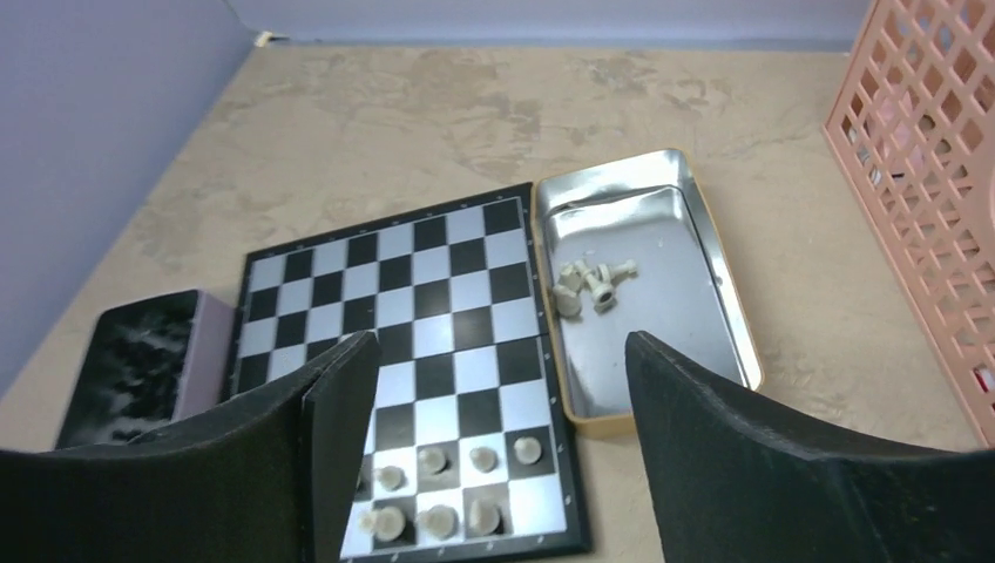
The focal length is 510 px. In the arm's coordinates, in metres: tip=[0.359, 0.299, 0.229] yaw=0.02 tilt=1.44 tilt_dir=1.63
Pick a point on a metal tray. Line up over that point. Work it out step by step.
Metal tray: at (620, 211)
Going straight down, the gripper lands at: (595, 477)
Error right in the image ≈ 0.039 m
Error up in the image ≈ 0.200 m
Image right, in the arm's axes = (cos(yaw), sin(yaw)) = (cos(0.02), sin(0.02)) = (1.000, 0.020)
Image up, in the arm's axes = (-sin(yaw), cos(yaw)) = (-0.020, 1.000)
Move = error right × image right + error up × image up = 0.039 × (1.000, 0.020) + 0.200 × (-0.020, 1.000) = (0.035, 0.201) m
Target = tip + move = (0.359, 0.299) + (0.035, 0.201) = (0.394, 0.500) m
Length of the move = √(0.035² + 0.201²) = 0.204 m
Lined up to begin with (within 0.02 m)? 0.204 ≥ 0.02, so no
